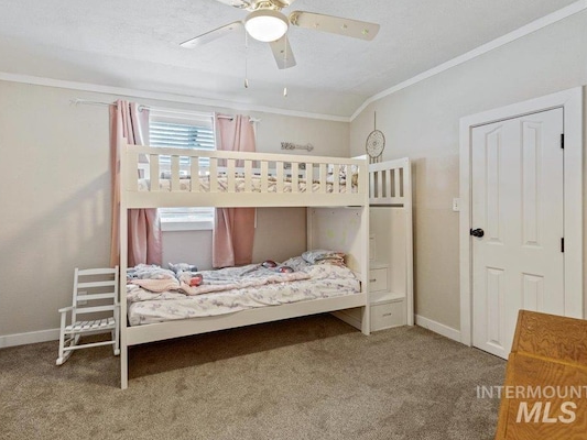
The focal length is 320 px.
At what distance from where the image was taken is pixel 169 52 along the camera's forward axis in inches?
103

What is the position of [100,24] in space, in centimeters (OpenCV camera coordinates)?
(-139, -140, 220)

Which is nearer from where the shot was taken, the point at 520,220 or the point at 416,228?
the point at 520,220

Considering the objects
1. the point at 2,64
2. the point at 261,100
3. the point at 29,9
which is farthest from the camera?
the point at 261,100

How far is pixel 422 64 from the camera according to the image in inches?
119

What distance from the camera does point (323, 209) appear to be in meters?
3.68

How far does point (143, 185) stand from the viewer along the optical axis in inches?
85.0

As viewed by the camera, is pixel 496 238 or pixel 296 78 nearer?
pixel 496 238

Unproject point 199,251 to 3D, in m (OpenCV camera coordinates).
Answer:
(-1.03, 0.34, 3.39)

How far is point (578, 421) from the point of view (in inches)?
34.1

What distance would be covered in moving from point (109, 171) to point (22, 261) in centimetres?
109

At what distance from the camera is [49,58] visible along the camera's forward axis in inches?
100

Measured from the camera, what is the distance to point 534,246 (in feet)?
7.98

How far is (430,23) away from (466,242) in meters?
1.75

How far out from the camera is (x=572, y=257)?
222 cm

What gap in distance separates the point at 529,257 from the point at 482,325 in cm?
68

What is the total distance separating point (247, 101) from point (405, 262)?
245cm

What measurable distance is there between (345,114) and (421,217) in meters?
1.75

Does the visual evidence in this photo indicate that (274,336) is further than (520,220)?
Yes

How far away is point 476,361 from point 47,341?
364 centimetres

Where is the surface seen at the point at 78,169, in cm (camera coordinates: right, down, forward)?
(-202, -47, 284)

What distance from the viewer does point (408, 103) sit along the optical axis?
134 inches

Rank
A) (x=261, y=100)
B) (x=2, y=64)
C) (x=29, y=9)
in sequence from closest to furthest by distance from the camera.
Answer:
(x=29, y=9) → (x=2, y=64) → (x=261, y=100)
